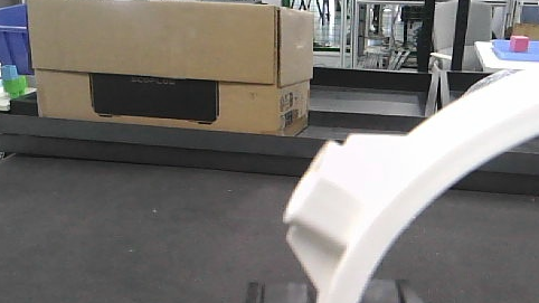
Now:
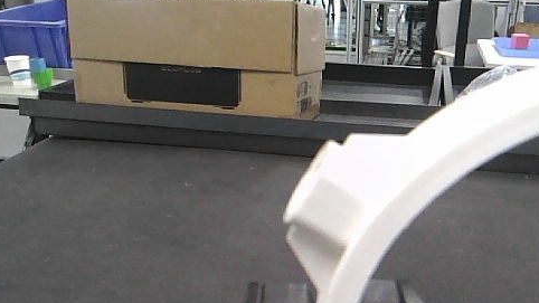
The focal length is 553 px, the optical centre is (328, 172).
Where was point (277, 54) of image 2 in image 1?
[258, 64]
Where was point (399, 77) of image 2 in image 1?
[394, 82]
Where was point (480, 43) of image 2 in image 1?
[478, 45]
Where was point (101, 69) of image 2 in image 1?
[65, 81]
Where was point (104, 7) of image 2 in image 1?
[68, 12]
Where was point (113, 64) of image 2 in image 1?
[79, 75]
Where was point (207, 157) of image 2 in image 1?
[182, 176]
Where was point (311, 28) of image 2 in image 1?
[296, 35]
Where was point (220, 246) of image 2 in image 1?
[188, 287]
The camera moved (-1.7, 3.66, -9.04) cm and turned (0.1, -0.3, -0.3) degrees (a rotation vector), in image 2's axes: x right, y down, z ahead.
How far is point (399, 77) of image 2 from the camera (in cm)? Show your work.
Match in image 1: (394, 82)
Lens distortion: small
Without the rotation = (394, 82) rotated by (-0.1, 0.3, 0.3) degrees = (397, 83)
Disparity in y = 83 - 77 = 6 px, too small to triangulate
Estimated depth ≈ 178.3 cm
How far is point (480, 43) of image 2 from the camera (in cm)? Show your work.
Match in image 1: (478, 45)
Lens distortion: small
Without the rotation = (478, 45) rotated by (-0.1, 0.3, 0.3) degrees = (482, 47)
Disparity in y = 47 - 43 = 4 px, too small to triangulate
Estimated depth ≈ 222.3 cm
